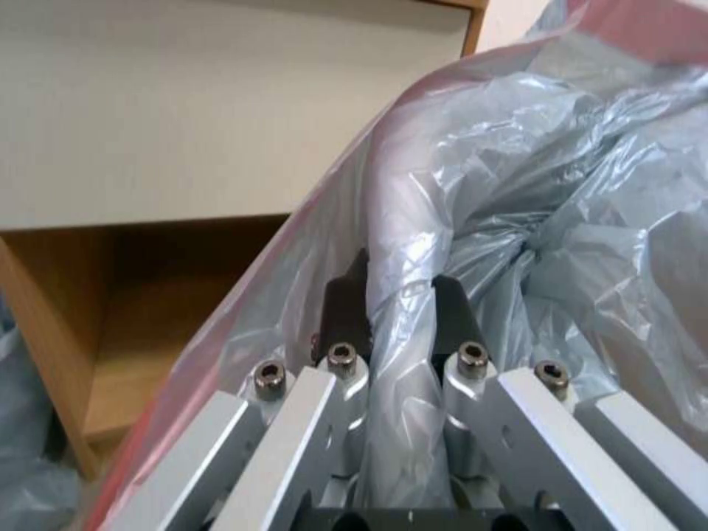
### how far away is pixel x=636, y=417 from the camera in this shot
That's 0.074 meters.

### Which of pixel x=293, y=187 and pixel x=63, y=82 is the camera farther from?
That would be pixel x=293, y=187.

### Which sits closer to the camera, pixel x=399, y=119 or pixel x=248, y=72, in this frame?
Pixel x=399, y=119 is the nearer one.

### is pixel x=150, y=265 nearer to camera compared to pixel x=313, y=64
nope

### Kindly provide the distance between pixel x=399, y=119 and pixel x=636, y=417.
Around 0.096 meters.

